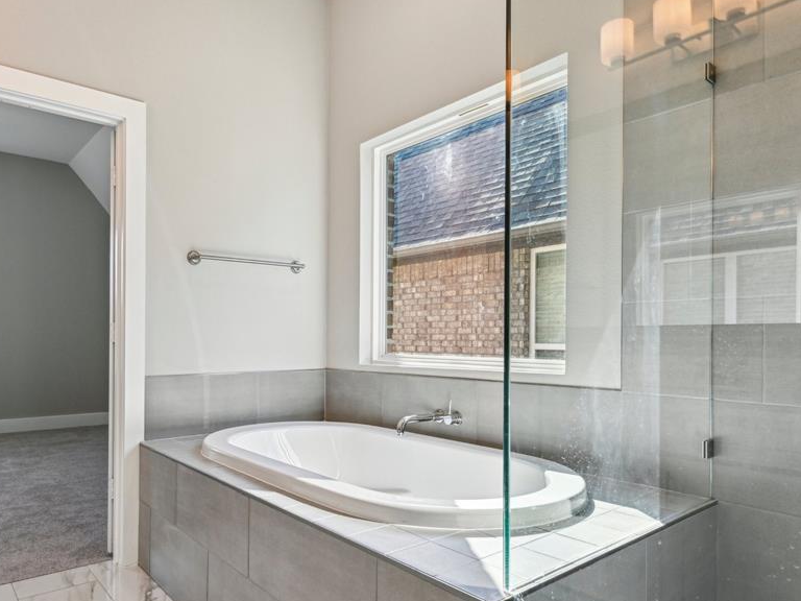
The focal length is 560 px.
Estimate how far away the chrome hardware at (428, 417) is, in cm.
246.8
